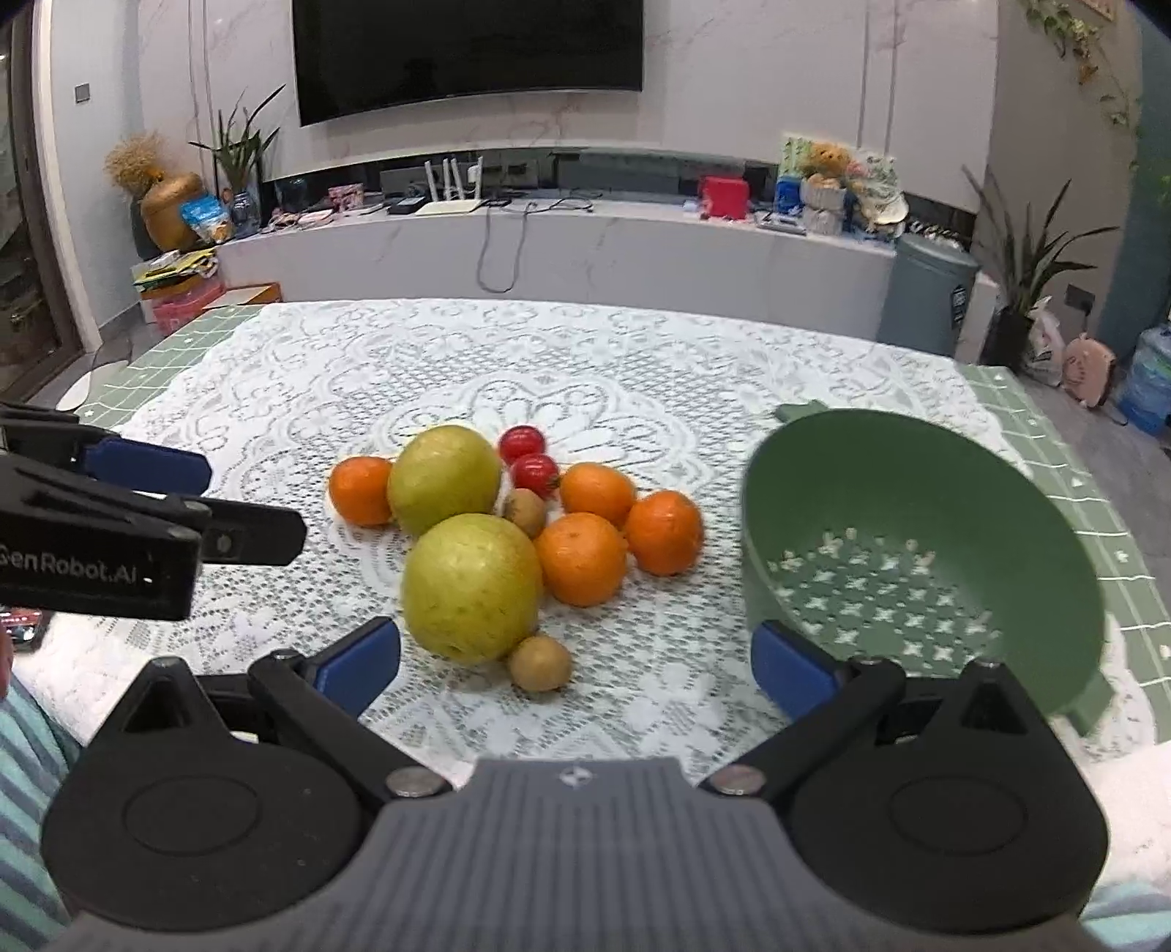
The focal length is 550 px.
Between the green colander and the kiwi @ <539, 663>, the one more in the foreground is the kiwi.
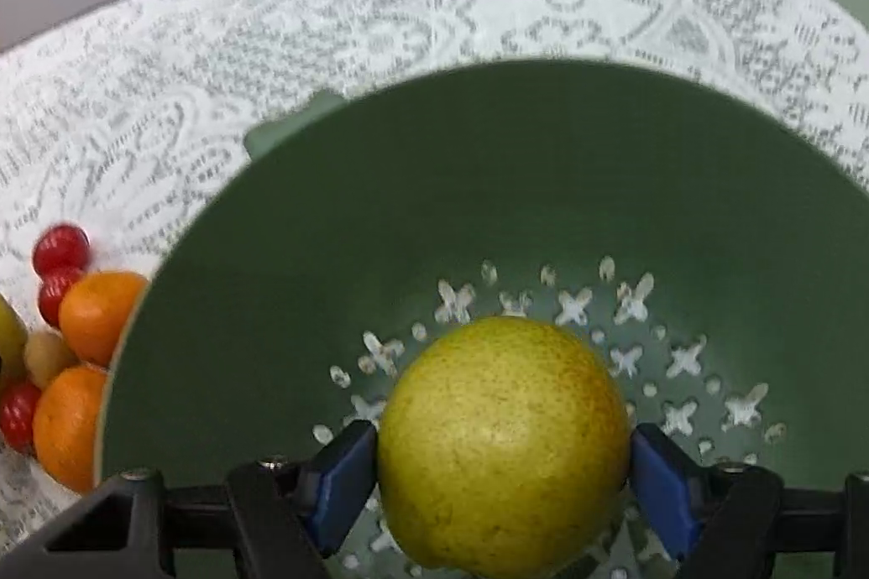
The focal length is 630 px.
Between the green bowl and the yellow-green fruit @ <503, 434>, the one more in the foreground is the yellow-green fruit.
